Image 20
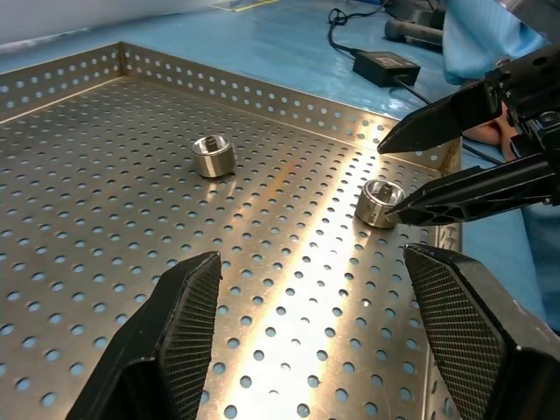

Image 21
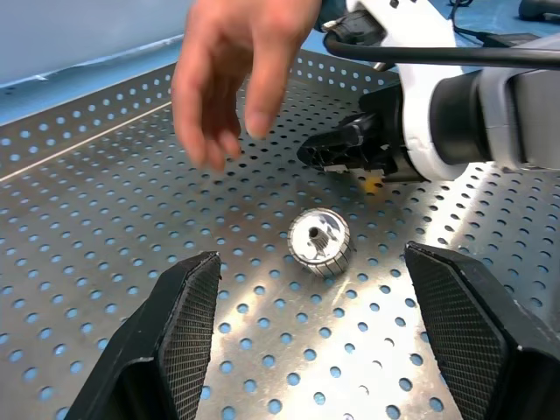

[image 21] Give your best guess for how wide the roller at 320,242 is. I'd estimate 3.9 centimetres.
